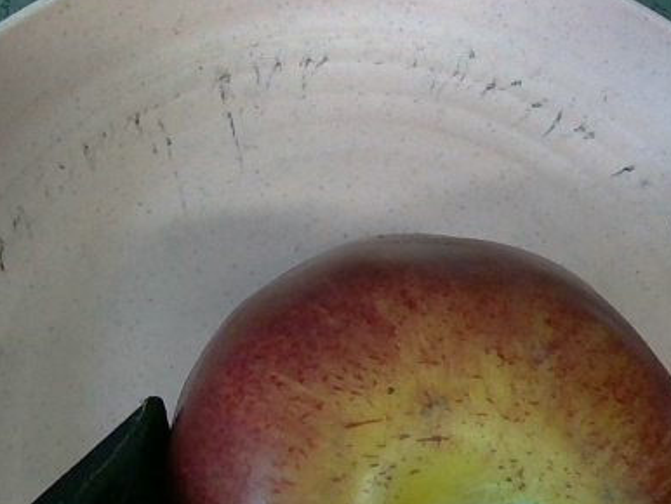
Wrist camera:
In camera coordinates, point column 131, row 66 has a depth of 17 cm.
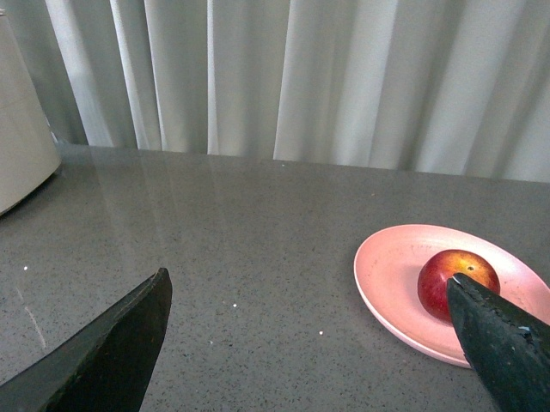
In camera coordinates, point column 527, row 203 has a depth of 62 cm.
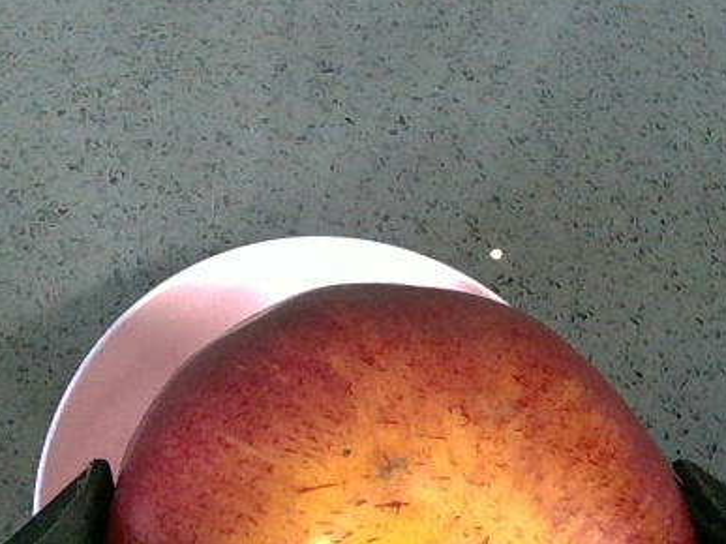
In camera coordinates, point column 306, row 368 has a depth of 8 cm.
